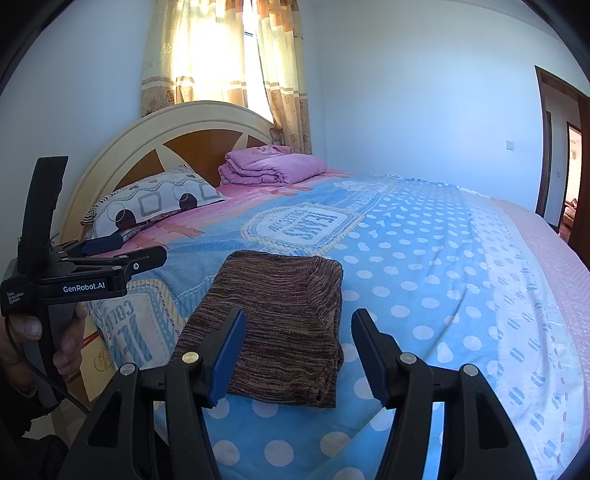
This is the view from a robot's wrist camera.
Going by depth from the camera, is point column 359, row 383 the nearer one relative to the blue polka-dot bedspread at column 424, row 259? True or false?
true
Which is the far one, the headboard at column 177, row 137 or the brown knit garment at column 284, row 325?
That's the headboard.
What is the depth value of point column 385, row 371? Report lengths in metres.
Approximately 0.069 m.
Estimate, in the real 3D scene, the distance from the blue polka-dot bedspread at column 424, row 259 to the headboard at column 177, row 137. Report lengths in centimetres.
120.7 cm
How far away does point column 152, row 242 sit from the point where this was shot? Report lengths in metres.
I'd say 0.552 m.
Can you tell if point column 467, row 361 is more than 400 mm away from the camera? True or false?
false
